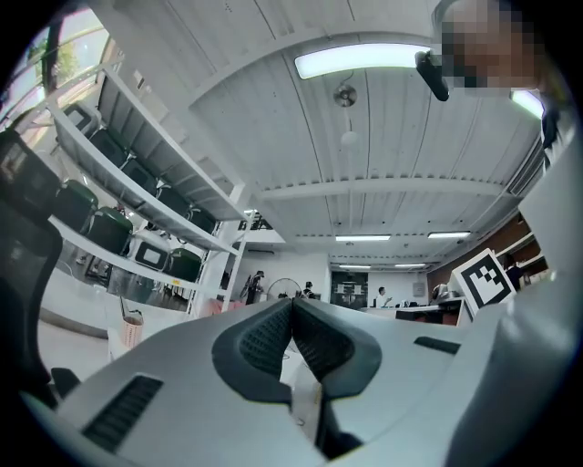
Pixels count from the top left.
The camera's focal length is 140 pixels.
[request] Distance between the spot at [240, 137] and the spot at [274, 180] please
1) 0.95m 2) 0.24m 3) 0.47m
[reply] 1
[request] What's the distance from my viewpoint to the spot at [245, 181]?
1) 4.38m 2) 2.28m
[reply] 2
[request] The spot at [401, 188] and the spot at [347, 228]: which of them is farther from the lens?
1) the spot at [347, 228] 2) the spot at [401, 188]
[reply] 1
[request] Guess how far the spot at [225, 223] is from the lens.
1) 1.89m 2) 3.72m
[reply] 1
[request] Would you say the spot at [365, 234] or the spot at [274, 180] is farther from the camera?
1) the spot at [274, 180] 2) the spot at [365, 234]
[reply] 2
[request] Calculate the distance from the spot at [225, 223] to the spot at [365, 234].
1) 7.33m 2) 2.85m 3) 4.57m
[reply] 2
[request] What's the distance to the spot at [240, 137] from the camera position?
1) 1.74m 2) 1.18m
[reply] 1
